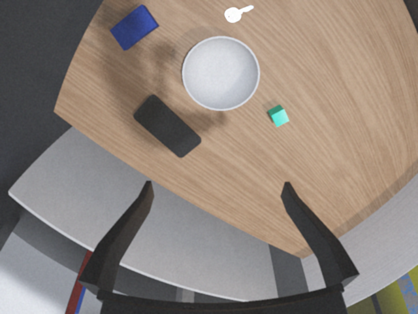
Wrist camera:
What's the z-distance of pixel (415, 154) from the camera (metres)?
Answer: Looks like 0.457 m.
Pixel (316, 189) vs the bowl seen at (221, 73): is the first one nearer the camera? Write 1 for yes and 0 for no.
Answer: 0
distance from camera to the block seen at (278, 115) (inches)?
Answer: The block seen at (278, 115) sits about 14.9 in away.
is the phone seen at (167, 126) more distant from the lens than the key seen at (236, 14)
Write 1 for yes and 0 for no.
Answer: 1
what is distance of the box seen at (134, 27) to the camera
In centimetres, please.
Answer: About 29.1 cm from the camera.
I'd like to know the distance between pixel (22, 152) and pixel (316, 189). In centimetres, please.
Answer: Roughly 229.7 cm in a straight line.
